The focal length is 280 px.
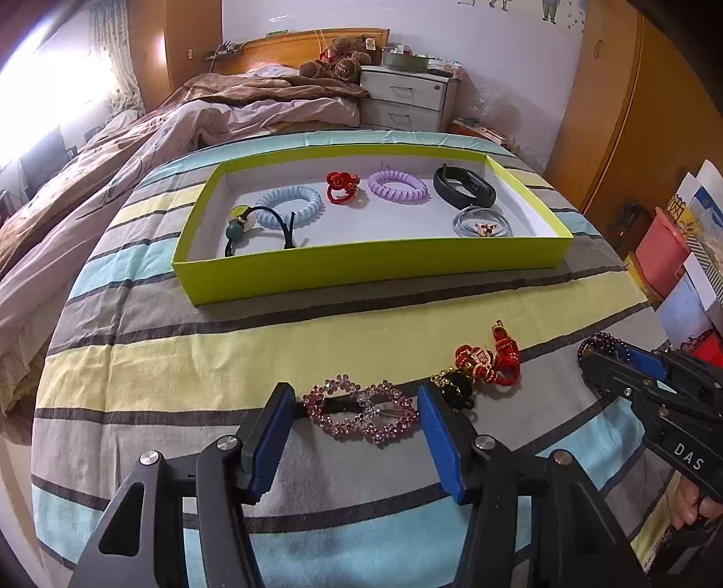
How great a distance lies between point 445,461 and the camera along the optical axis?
7.7 centimetres

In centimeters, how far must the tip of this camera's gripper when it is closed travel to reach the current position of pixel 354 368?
1.0

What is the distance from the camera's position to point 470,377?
0.127 metres

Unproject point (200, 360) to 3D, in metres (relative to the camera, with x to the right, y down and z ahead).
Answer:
(-0.084, 0.023, 0.129)

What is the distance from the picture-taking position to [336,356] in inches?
5.42

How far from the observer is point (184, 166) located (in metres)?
0.282

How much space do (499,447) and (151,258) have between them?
24.9 cm

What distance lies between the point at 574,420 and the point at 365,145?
0.915 ft

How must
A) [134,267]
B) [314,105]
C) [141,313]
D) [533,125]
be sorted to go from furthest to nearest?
[533,125] → [314,105] → [134,267] → [141,313]

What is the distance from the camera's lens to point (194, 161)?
0.287m

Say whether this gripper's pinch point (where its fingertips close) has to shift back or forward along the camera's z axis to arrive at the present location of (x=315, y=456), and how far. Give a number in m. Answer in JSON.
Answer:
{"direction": "back", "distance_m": 0.022}

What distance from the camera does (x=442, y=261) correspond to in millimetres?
160

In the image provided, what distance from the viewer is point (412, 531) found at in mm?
89

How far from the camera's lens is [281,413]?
0.099 meters

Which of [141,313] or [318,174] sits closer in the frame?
[141,313]

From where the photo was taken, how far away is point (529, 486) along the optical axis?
58 mm

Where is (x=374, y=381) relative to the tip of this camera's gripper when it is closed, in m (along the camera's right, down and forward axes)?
(0.008, -0.004, 0.001)

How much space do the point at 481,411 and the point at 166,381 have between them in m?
0.165

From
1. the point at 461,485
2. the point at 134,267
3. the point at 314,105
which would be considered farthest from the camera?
the point at 314,105

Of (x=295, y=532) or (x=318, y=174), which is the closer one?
(x=295, y=532)

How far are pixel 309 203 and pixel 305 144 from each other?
17.3cm

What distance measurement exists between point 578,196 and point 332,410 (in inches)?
43.41

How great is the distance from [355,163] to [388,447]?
244 millimetres

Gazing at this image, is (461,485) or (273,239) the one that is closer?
(461,485)

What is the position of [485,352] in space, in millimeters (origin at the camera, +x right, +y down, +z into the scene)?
(68, 19, 136)

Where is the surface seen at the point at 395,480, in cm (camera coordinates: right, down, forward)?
(1.6, 7.0, 10.4)

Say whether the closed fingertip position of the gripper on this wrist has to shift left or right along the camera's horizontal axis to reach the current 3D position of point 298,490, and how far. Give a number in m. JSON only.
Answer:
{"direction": "left", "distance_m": 0.025}
